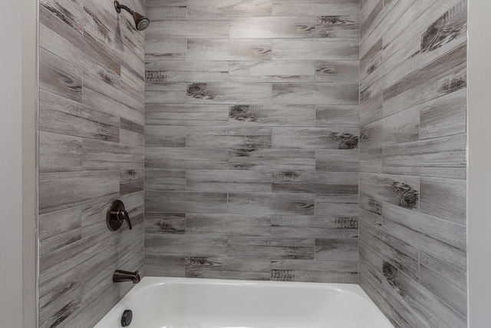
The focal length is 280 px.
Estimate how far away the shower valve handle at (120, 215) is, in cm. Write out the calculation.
Opposite edges: (116, 199), (116, 230)
Actual size ≈ 15.5 cm
Apparent size = 230 − 199 = 31 px
Depth = focal length × actual size ÷ apparent size = 280 × 15.5 ÷ 31 = 140.0 cm
